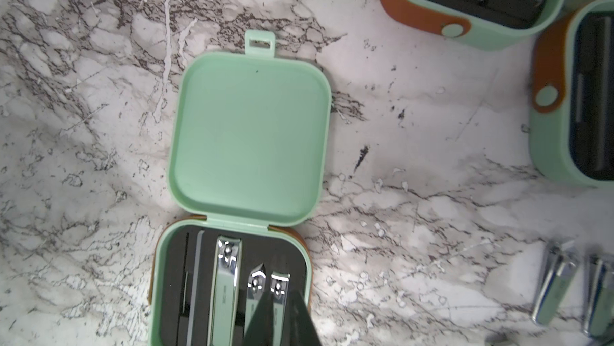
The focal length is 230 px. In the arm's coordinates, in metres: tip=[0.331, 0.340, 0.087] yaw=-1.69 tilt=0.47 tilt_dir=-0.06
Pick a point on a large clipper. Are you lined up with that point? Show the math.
Large clipper: pixel (225, 296)
Where the gripper would land: (286, 257)
Gap right in the picture ≈ -0.043 m
Gap up in the picture ≈ -0.026 m
Picture right, in the arm's axes = (cos(yaw), sin(yaw)) = (cos(-1.69), sin(-1.69)) = (-0.119, -0.993)
Picture up, in the arm's axes = (-sin(yaw), cos(yaw)) = (0.993, -0.119)
Move = gap right * picture right + gap up * picture up = -0.043 * (-0.119, -0.993) + (-0.026) * (0.993, -0.119) = (-0.021, 0.046) m
Goal = tip + move = (0.331, 0.340) + (-0.021, 0.046) = (0.310, 0.386) m
Distance to move = sqrt((-0.021)^2 + 0.046^2) = 0.051 m
Lined up (within 0.02 m)? 0.051 >= 0.02, so no
